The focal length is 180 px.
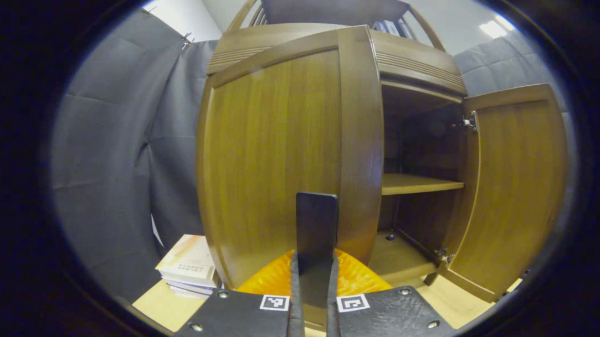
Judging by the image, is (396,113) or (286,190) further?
(396,113)

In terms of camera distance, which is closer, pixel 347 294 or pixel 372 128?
pixel 347 294

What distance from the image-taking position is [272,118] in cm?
18.4

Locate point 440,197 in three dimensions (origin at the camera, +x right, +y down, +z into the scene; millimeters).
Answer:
(392, 96, 380)

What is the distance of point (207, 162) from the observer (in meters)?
0.249

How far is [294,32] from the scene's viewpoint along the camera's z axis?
261 millimetres

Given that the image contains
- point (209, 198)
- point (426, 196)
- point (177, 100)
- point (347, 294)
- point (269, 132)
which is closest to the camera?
point (347, 294)

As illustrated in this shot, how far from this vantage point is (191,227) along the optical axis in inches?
29.62

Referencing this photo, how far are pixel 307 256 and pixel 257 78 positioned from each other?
22.6 centimetres

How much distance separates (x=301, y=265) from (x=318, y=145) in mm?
121

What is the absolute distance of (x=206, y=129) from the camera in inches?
9.59

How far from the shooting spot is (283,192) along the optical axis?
179mm

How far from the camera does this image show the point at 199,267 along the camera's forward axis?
36.3cm

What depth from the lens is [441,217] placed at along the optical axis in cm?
35.7

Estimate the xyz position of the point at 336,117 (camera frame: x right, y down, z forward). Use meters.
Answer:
(0.032, -0.053, 0.153)

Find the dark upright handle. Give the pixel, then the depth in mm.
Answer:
[317,229], 120 mm

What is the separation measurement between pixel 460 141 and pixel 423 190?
7.46 inches

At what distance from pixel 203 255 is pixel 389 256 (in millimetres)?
584
